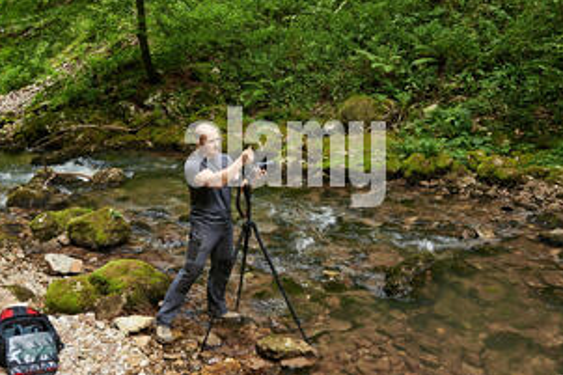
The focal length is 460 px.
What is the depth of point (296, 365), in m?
4.15
